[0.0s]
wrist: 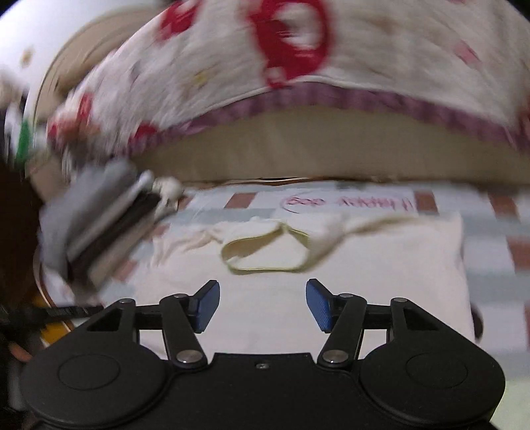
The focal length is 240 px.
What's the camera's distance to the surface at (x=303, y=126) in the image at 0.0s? Approx. 507 millimeters.
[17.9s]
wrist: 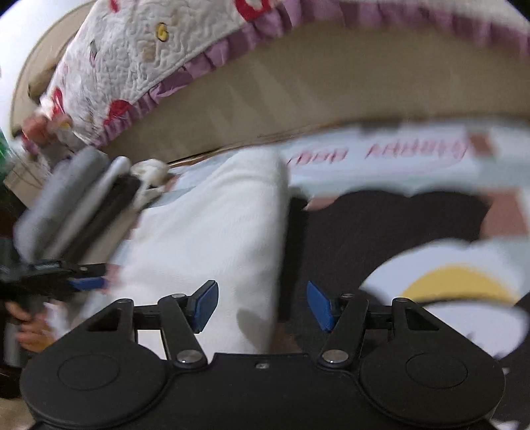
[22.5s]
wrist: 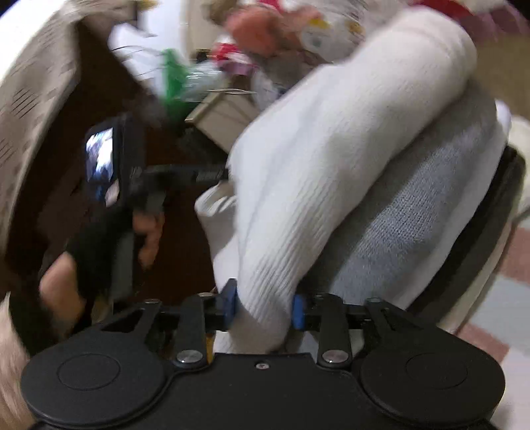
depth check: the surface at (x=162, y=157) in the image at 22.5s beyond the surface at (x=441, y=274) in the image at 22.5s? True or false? True.
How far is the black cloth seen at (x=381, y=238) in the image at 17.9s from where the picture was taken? Approx. 223 millimeters.
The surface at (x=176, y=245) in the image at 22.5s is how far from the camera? Approx. 499 millimeters.
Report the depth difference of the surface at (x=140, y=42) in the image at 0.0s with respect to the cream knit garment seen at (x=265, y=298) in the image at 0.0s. Approx. 161 millimeters.
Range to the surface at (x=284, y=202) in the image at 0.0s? Approx. 540 millimeters.
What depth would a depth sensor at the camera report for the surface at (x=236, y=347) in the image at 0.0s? Approx. 307 millimeters.
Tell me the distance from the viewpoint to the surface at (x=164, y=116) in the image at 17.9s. Approx. 529 millimeters.
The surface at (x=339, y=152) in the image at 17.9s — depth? Approx. 340 millimeters.
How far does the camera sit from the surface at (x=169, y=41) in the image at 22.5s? Approx. 762 millimeters.
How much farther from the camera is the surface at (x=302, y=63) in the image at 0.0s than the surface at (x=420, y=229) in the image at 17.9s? 162 millimeters.
